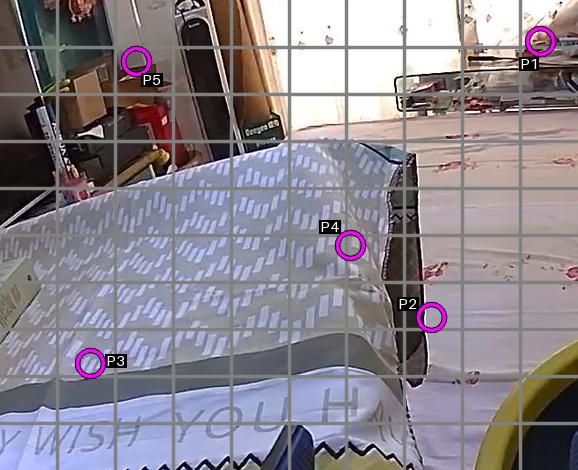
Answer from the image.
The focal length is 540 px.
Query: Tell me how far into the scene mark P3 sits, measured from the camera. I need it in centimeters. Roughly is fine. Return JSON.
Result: {"value_cm": 29}
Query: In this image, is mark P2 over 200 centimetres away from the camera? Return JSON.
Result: {"value": false}
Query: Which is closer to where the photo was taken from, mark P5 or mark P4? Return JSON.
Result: {"value": "mark P4"}
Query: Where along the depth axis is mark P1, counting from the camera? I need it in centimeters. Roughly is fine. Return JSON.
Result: {"value_cm": 233}
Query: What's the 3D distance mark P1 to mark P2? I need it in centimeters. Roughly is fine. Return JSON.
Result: {"value_cm": 192}
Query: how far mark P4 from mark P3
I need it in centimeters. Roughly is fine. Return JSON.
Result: {"value_cm": 17}
